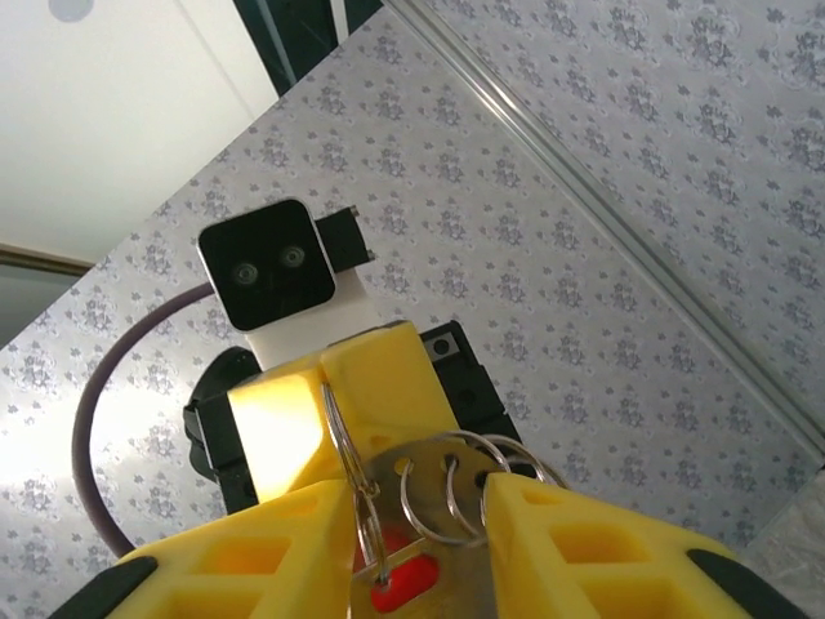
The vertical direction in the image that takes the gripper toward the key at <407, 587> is down.
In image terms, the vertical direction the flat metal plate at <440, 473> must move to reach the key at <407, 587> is down.
